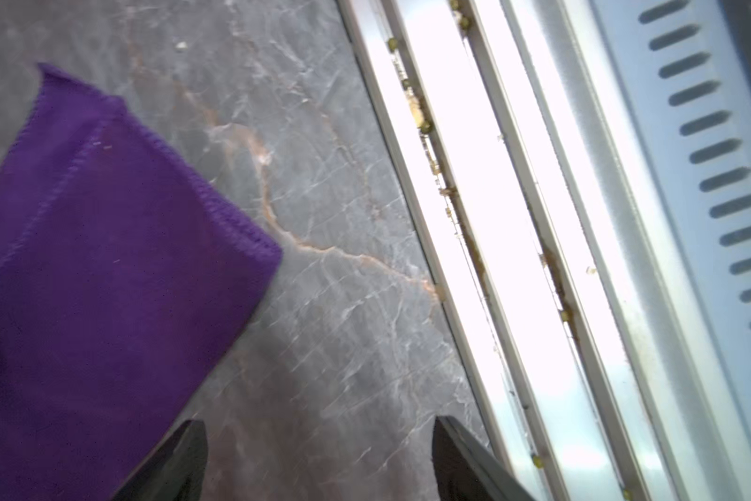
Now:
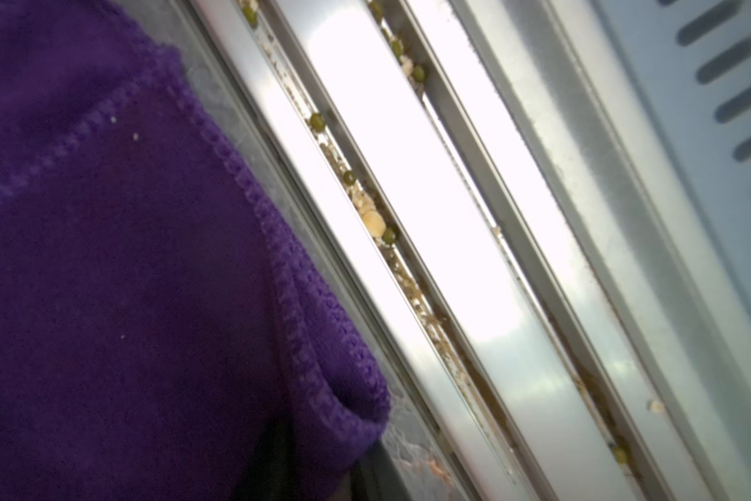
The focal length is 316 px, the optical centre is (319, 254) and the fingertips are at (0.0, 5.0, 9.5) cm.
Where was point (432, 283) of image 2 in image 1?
[449, 166]
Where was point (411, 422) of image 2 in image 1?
[414, 250]
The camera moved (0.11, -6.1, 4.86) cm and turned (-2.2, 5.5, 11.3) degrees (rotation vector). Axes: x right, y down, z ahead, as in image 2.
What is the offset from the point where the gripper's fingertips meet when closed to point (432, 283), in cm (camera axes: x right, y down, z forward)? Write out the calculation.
In image 1: (449, 166)
Lens distortion: small
With the camera's turn undone = (449, 166) rotated by (2.2, -5.5, -11.3) degrees = (396, 135)
Disparity in y = 135 − 283 = -148 px
Pixels from centre = 135 − 254 = -119 px
Depth = (focal length × move down − pixels from centre × move ahead) / disparity = (316 × (-6.1) − (-119) × 4.86) / (-148) = (-1927.6 − (-578.34)) / (-148) = -1349.26 / (-148) = 9.1 cm
Right of the camera = (x − centre x) × depth / focal length = (432 − 319) × 9.1 / 316 = 3.3 cm
Down from the camera = (y − centre y) × depth / focal length = (283 − 254) × 9.1 / 316 = 0.8 cm
From the fingertips = (right, down, depth) − fingertips = (3.3, 0.8, 9.1) − (0.0, 5.0, 9.5) = (3.3, -4.2, -0.4) cm
Between the fingers? no
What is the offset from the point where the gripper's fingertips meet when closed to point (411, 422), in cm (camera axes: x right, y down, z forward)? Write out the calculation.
In image 1: (414, 250)
Lens distortion: small
With the camera's turn undone = (414, 250) rotated by (2.2, -5.5, -11.3) degrees = (378, 223)
Disparity in y = 223 − 422 = -199 px
Pixels from centre = 223 − 254 = -31 px
Depth = (focal length × move down − pixels from centre × move ahead) / disparity = (316 × (-6.1) − (-31) × 4.86) / (-199) = (-1927.6 − (-150.66)) / (-199) = -1776.94 / (-199) = 8.9 cm
Right of the camera ≈ 2.6 cm
Down from the camera ≈ 4.5 cm
From the fingertips = (right, down, depth) − fingertips = (2.6, 4.5, 8.9) − (0.0, 5.0, 9.5) = (2.6, -0.5, -0.6) cm
Between the fingers? maybe
